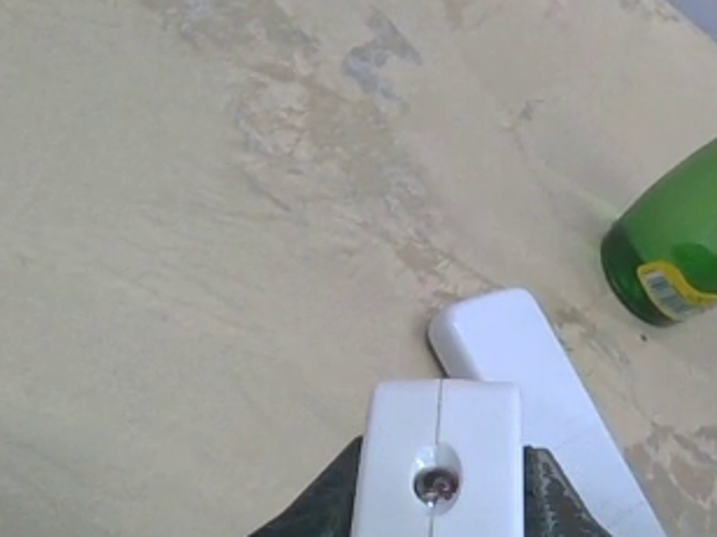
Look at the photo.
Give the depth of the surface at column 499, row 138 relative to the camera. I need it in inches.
17.2

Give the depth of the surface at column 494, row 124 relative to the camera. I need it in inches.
17.3

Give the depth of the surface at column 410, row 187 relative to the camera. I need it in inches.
15.0

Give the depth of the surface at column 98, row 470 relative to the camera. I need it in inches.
9.9

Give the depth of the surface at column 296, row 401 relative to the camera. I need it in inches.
11.7

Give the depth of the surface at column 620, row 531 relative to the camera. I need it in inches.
12.5

